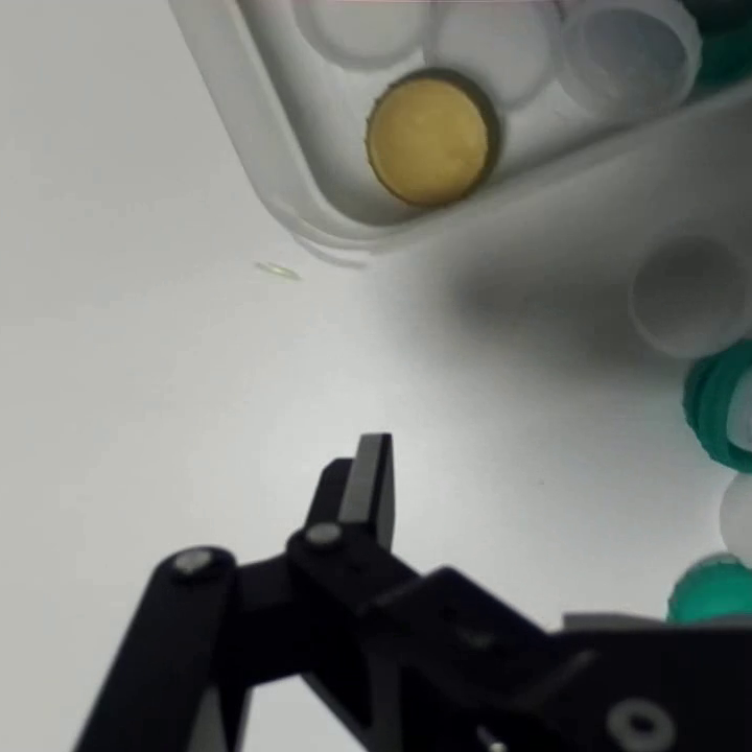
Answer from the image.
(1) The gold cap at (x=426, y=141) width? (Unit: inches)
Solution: 1.6 in, roughly.
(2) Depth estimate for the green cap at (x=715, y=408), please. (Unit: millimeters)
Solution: I'd say 213 mm.
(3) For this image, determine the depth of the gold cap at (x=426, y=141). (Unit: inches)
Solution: Somewhere near 8.1 in.
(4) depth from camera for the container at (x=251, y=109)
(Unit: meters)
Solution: Depth: 0.207 m.
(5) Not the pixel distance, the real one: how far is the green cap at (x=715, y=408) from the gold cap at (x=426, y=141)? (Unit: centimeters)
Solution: Around 11.6 cm, point to point.
